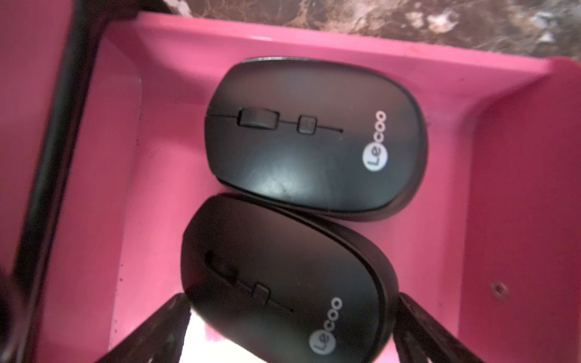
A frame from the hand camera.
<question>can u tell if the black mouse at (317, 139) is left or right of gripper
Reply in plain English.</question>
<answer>To grasp the black mouse at (317, 139), the jaws have to slide right.</answer>
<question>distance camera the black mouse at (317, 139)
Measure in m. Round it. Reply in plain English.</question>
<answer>Seen from the camera, the black mouse at (317, 139) lies at a depth of 0.08 m.</answer>
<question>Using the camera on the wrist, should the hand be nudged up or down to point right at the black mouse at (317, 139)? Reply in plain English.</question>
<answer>In image space, the end effector points at the black mouse at (317, 139) after moving up.</answer>
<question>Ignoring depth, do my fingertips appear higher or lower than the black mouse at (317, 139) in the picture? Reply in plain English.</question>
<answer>The fingertips are lower in the picture.</answer>
